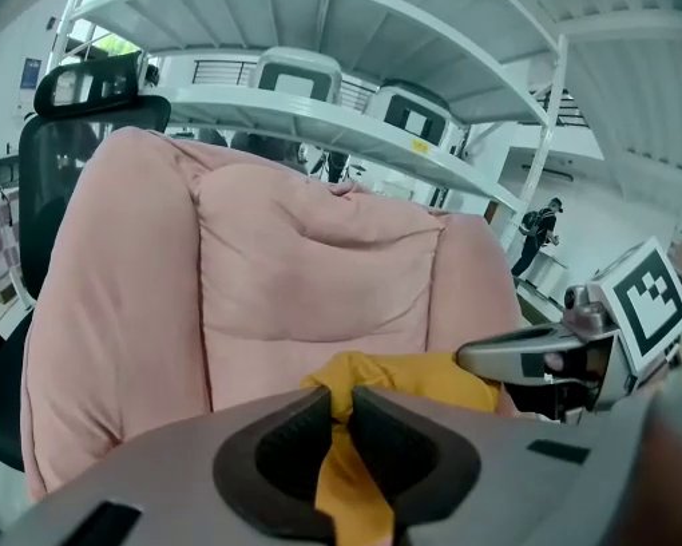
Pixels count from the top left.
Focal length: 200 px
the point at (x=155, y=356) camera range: 128 mm
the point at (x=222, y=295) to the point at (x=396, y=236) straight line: 228 mm
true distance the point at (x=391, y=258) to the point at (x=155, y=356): 282 mm
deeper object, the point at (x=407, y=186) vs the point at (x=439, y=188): the point at (x=407, y=186)
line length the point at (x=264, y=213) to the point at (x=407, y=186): 3296 mm
